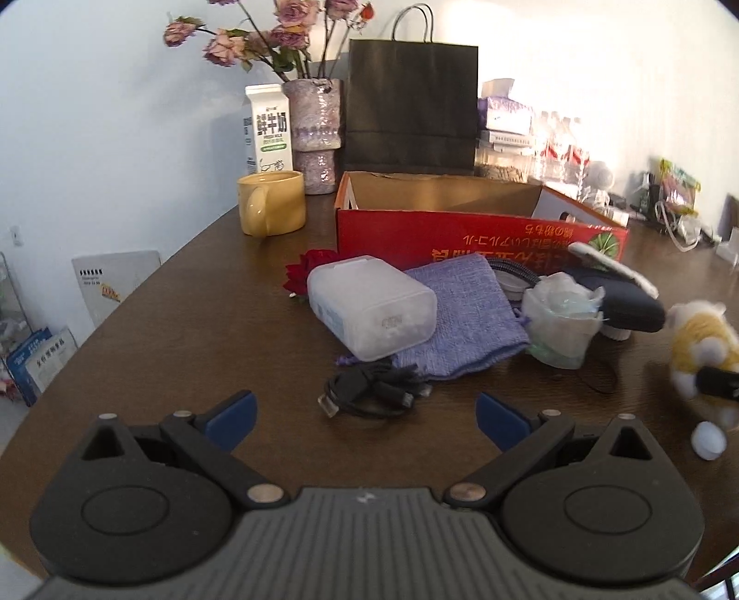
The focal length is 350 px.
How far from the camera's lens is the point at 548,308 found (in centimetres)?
19.9

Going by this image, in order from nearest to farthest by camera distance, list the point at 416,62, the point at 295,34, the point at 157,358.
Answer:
the point at 157,358
the point at 295,34
the point at 416,62

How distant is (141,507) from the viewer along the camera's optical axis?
0.05m

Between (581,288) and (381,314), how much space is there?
0.14 meters

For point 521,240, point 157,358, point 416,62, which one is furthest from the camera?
point 416,62

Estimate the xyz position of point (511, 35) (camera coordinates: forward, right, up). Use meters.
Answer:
(0.555, 0.332, 0.629)

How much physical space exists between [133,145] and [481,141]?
87.7 centimetres

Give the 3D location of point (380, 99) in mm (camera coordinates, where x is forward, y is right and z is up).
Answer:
(579, 26, 402)

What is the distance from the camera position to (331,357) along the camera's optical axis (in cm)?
24.1

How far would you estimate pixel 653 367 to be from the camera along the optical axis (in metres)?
0.22

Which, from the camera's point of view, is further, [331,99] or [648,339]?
[331,99]

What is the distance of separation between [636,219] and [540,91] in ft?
1.37

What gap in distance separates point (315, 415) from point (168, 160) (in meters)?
0.85

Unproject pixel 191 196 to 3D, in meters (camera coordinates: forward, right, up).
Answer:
(0.784, -0.457, 0.291)

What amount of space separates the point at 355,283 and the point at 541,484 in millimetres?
196

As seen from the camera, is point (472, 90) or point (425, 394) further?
point (472, 90)

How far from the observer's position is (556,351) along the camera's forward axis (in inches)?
7.84

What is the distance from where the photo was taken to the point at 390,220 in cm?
30.2

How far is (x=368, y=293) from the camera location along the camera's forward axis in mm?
229

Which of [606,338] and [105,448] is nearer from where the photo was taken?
[105,448]

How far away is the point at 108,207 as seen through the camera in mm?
791

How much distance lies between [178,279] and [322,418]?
0.26m

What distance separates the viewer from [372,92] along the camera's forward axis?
22.49 inches
